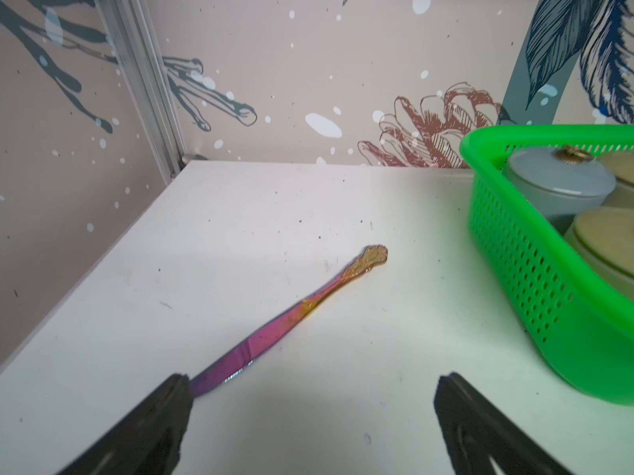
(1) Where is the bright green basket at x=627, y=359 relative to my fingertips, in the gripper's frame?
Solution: Right by 170mm / down by 35mm / forward by 38mm.
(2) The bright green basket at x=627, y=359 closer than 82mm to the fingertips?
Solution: No.
